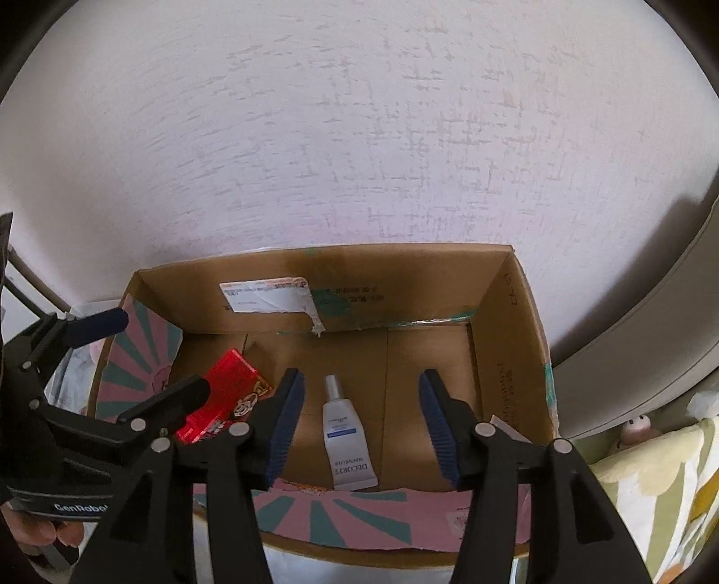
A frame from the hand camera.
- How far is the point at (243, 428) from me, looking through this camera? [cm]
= 7.3
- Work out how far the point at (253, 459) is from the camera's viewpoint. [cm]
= 6.5
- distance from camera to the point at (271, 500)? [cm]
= 12.6
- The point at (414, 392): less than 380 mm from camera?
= yep
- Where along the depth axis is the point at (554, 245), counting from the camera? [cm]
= 17.7
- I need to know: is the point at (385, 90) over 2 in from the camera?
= yep
